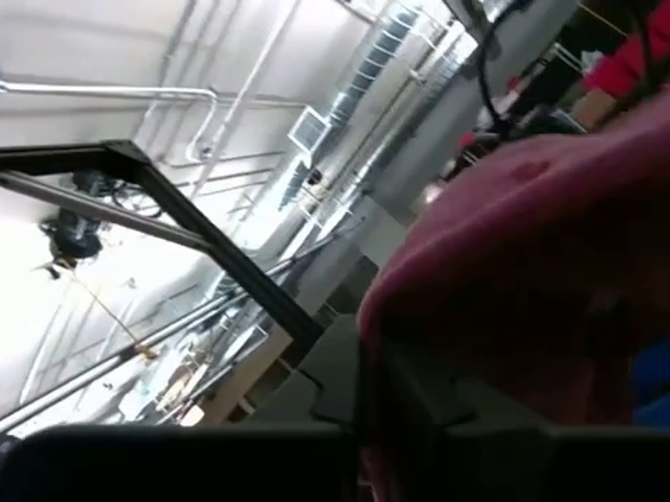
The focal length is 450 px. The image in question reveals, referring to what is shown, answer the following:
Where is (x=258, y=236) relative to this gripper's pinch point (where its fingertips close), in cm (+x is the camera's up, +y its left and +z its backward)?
(16.9, 79.1, -449.0)

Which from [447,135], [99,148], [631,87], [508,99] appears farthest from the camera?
[447,135]

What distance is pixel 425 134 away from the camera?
500.8 cm

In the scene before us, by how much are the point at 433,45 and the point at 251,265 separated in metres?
4.409

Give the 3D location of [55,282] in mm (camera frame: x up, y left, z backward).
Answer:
(-216, 1925, -2992)

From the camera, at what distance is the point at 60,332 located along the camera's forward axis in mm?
3386

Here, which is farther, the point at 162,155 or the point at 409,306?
the point at 162,155

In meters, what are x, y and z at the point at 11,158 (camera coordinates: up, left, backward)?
(0.119, 0.414, -0.555)

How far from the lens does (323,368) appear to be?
73 millimetres

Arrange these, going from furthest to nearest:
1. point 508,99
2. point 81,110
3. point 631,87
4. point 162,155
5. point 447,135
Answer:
point 447,135 > point 508,99 > point 162,155 > point 81,110 > point 631,87

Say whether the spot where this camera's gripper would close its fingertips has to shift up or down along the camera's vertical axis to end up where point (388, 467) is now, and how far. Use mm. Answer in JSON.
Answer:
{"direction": "down", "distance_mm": 21}

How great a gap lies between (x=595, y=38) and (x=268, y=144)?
3.046 metres

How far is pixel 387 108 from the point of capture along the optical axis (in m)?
4.774

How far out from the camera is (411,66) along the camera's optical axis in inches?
177.33

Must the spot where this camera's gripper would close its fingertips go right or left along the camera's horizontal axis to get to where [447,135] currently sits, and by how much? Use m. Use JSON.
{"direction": "right", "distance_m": 1.207}

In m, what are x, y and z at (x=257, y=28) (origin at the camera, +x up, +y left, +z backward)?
(1.481, 0.517, -2.962)

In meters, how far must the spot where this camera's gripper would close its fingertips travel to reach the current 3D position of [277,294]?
0.590

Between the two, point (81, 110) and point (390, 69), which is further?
point (390, 69)

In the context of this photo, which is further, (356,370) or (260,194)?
(260,194)

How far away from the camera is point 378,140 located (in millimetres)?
4876

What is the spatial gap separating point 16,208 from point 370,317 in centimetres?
286.4

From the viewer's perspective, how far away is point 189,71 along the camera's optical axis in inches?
107.72

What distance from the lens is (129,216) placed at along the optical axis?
63.5cm

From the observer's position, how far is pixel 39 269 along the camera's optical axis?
279.6cm

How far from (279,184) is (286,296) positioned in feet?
12.607

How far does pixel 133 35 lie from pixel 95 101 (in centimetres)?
39.9

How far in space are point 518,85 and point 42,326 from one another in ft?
14.518
